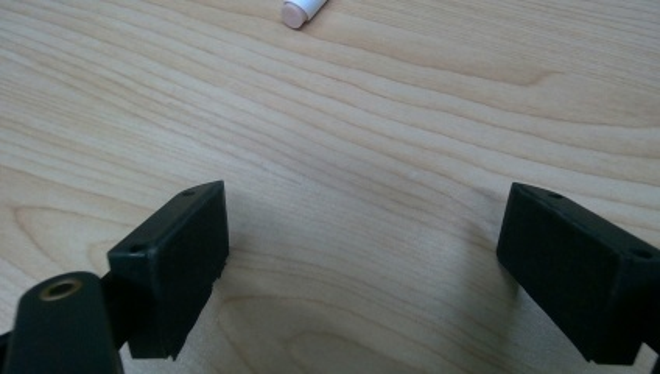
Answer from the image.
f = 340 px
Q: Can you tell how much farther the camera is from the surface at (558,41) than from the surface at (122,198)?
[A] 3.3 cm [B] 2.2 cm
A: [A]
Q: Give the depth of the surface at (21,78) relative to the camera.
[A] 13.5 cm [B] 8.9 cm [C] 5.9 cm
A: [A]
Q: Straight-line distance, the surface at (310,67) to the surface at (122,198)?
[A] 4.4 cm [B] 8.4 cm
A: [B]
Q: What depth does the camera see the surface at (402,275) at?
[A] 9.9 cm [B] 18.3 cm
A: [A]
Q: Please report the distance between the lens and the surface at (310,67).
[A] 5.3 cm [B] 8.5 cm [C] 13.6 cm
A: [C]
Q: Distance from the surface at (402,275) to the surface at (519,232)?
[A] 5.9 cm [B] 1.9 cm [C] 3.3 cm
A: [C]
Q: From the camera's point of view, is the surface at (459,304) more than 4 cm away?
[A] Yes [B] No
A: [A]
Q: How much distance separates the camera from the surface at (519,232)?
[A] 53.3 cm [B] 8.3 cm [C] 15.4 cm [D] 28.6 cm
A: [B]
